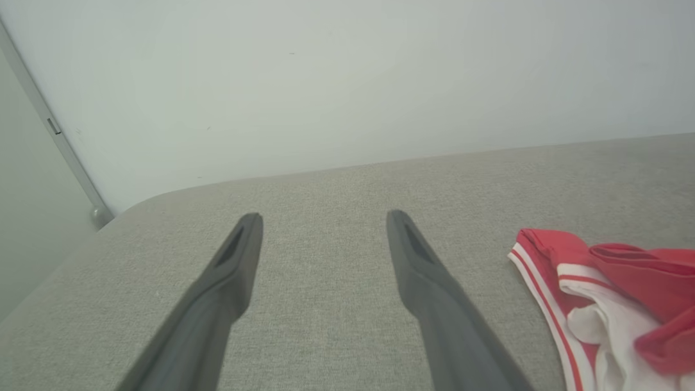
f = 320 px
### Point to the shirt. Answer in JSON.
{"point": [647, 311]}

### Which of the spot at pixel <405, 251> or the spot at pixel <17, 387> is the shorter distance from the camera? Answer in JSON.
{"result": "spot at pixel <405, 251>"}

### The spot at pixel <646, 71> is how far from the thin metal strip at <51, 125> in millimetres? No need to be exact. Answer in JSON.
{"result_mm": 1234}

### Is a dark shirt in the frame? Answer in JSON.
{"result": false}

